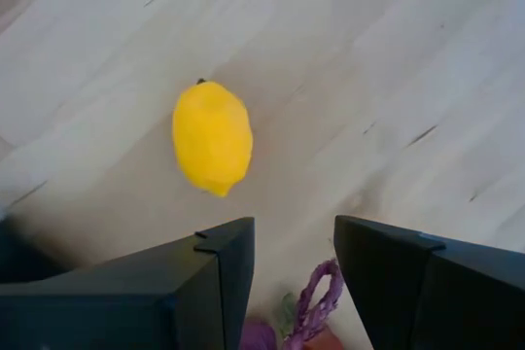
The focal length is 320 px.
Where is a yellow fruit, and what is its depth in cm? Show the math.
Pixel: (212, 131)
Endpoints: (212, 82), (212, 192)
Span in pixels = 192 − 82 = 110 px
Actual span ≈ 6.6 cm
Distance from the camera = focal length × actual span / span in pixels = 320 × 6.6 / 110 = 19.2 cm
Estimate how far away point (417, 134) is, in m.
0.263
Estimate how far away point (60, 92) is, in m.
0.189
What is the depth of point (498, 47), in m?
0.255
